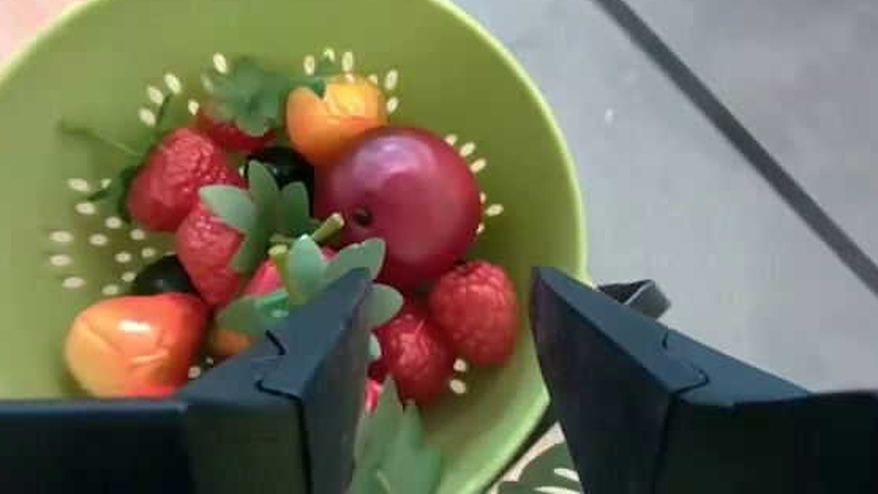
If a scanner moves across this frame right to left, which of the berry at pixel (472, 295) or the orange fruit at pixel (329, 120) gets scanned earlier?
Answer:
the berry
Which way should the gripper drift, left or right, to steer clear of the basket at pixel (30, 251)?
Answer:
right
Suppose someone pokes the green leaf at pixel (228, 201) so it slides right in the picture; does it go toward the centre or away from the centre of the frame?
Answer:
toward the centre
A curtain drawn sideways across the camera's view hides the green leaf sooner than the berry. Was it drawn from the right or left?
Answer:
left
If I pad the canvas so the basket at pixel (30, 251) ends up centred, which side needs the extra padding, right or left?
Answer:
left
